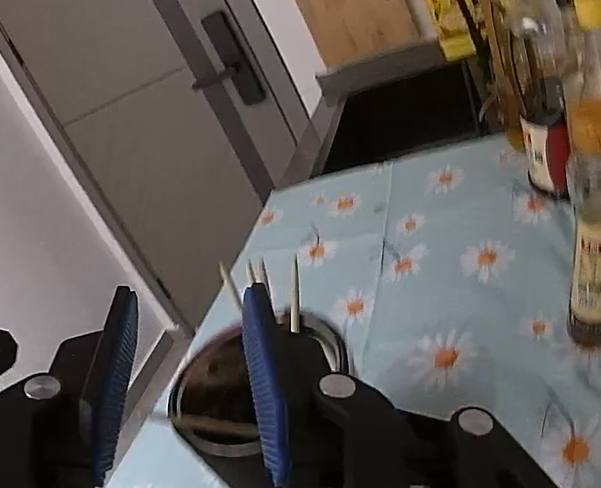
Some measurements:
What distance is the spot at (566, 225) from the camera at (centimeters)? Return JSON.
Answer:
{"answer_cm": 45.9}
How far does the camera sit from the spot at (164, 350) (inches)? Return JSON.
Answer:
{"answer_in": 78.4}
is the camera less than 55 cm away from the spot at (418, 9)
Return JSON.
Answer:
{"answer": false}
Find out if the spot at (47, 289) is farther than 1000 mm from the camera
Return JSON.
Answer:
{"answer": true}
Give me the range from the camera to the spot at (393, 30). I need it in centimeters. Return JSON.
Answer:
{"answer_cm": 102.6}
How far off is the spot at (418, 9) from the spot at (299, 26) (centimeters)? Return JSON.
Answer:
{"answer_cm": 30.7}
